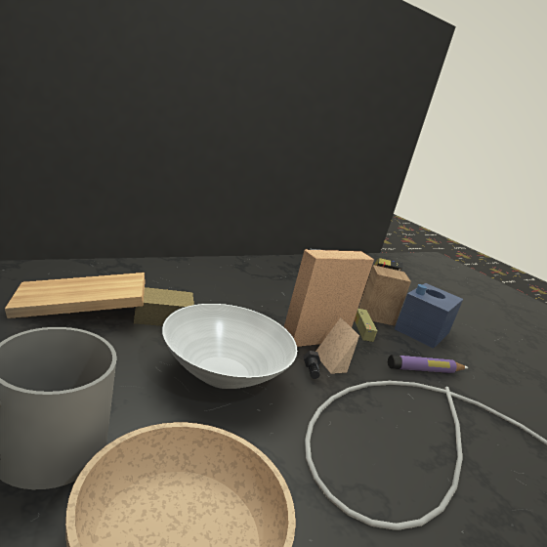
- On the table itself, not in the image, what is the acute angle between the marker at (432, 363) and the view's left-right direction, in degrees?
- 12 degrees.
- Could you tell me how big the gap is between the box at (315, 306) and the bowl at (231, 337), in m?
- 0.045 m.
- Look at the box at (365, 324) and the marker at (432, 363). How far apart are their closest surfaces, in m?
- 0.052 m.
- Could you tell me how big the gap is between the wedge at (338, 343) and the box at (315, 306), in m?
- 0.017 m.
